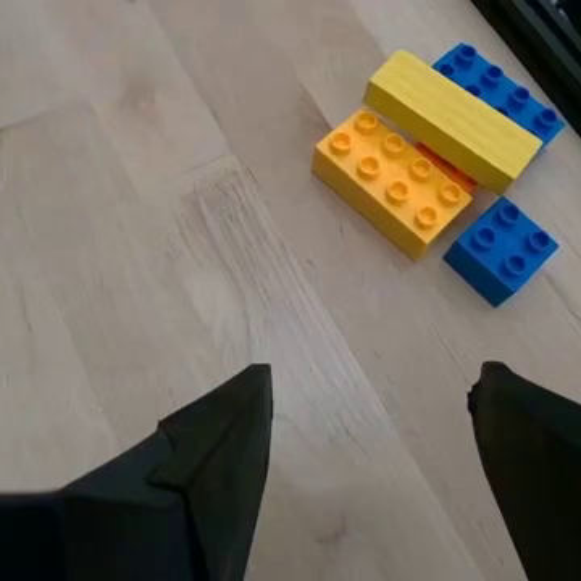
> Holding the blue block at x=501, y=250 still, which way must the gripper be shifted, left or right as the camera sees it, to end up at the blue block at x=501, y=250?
Right
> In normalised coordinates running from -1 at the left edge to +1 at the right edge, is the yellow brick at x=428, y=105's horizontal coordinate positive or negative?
Positive
